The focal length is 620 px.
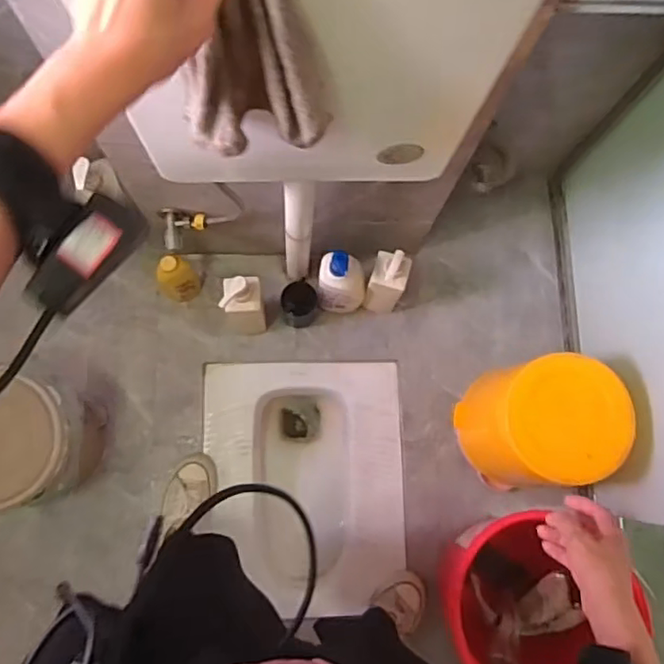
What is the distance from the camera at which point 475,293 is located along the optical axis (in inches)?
56.56

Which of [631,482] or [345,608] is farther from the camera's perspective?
[345,608]

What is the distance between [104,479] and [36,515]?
5.74 inches

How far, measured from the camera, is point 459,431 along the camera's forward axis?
1351mm

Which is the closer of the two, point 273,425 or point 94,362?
point 94,362

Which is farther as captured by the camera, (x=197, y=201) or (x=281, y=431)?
(x=281, y=431)

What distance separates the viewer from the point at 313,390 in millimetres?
1409

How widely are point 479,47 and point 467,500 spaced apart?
3.416ft

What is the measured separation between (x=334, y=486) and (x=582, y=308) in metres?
0.667

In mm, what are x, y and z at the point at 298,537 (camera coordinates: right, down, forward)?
(-74, 458, 1375)

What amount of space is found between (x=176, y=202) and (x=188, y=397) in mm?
441

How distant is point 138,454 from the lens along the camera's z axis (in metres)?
1.345

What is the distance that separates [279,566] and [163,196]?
2.689ft

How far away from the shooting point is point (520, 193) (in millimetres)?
1436

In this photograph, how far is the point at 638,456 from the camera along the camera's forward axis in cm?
115.4

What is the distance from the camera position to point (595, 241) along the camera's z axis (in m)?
1.220

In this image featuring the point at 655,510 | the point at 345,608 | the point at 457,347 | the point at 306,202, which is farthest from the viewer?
the point at 457,347

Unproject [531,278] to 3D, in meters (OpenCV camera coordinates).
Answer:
(0.470, -0.126, 1.457)

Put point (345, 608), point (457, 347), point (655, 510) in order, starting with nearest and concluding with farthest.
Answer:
point (655, 510), point (345, 608), point (457, 347)

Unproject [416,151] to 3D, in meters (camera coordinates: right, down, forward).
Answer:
(0.100, -0.215, 0.735)

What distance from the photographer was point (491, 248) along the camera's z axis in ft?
4.712

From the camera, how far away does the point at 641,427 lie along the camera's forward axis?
1151mm

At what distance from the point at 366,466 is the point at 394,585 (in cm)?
25.2
